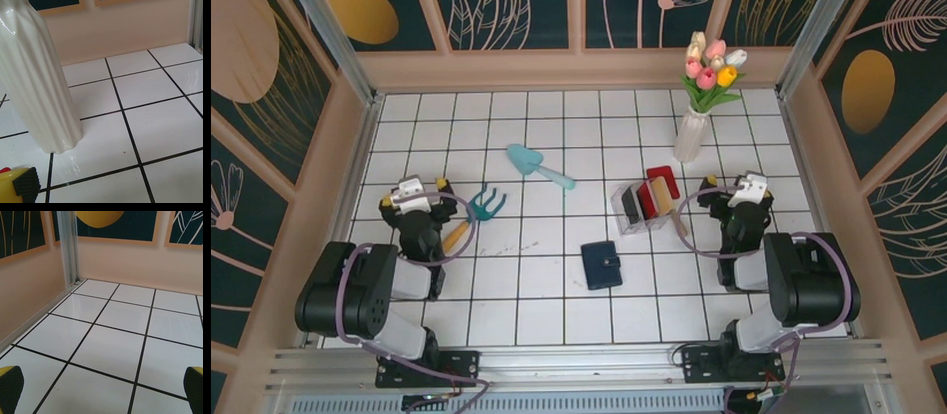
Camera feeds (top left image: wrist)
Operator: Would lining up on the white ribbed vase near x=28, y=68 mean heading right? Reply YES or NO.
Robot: NO
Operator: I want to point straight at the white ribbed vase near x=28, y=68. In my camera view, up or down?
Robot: up
